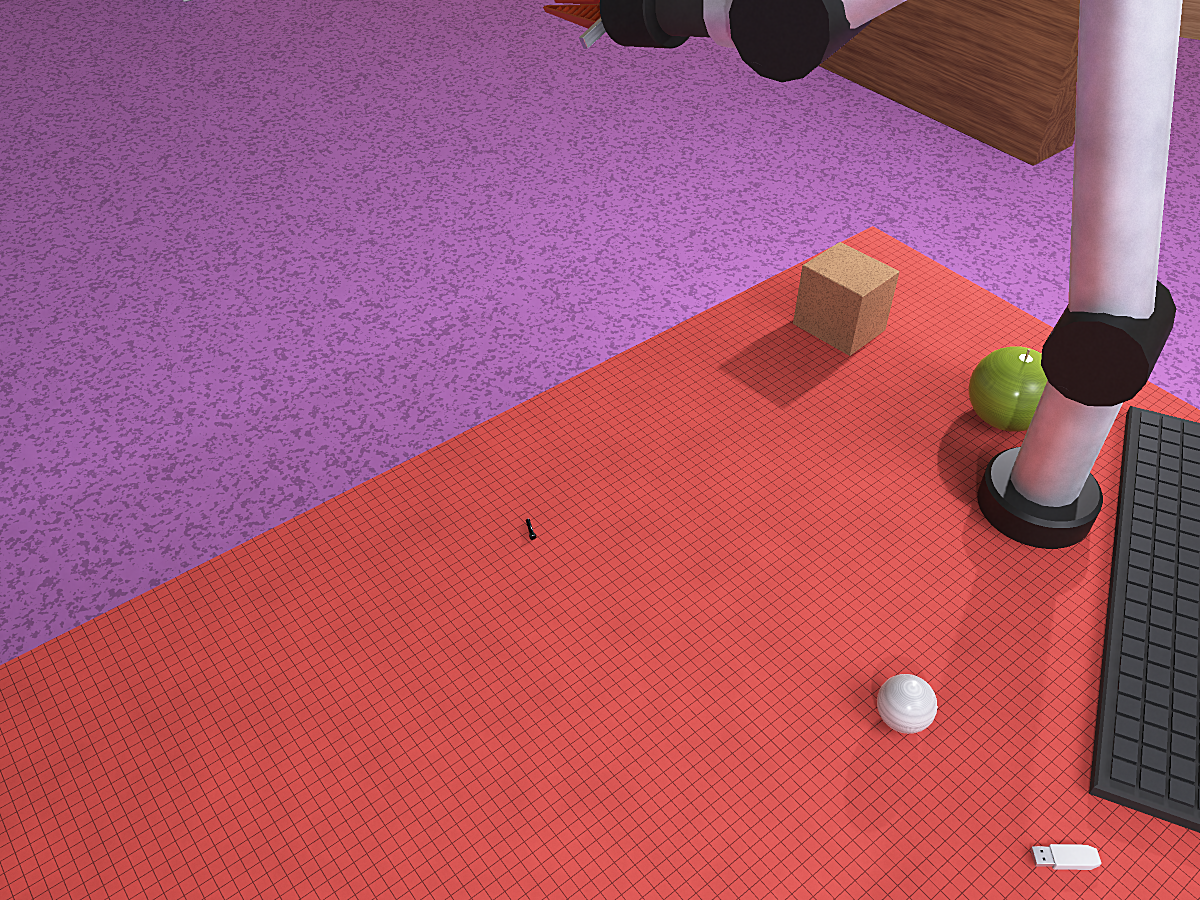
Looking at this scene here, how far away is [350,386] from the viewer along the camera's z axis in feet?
6.563

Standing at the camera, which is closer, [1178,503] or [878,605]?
[878,605]

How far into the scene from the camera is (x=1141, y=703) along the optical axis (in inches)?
30.39

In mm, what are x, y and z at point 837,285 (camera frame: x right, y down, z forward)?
(240, -166, 1047)

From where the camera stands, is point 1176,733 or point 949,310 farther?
point 949,310

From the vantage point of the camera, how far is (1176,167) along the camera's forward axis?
259.9cm

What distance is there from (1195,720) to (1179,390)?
1.444 metres

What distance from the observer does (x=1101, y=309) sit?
0.752 m

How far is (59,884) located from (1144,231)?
0.856 meters

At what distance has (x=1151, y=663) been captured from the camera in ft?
2.614

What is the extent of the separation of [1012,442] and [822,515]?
0.714ft

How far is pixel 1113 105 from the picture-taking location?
0.667m

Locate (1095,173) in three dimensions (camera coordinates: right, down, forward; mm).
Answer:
(335, -187, 700)

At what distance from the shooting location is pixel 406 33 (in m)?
3.175

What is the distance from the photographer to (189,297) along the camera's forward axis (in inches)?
86.84

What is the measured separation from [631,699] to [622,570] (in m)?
0.126

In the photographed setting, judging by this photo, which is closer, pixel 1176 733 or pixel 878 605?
pixel 1176 733
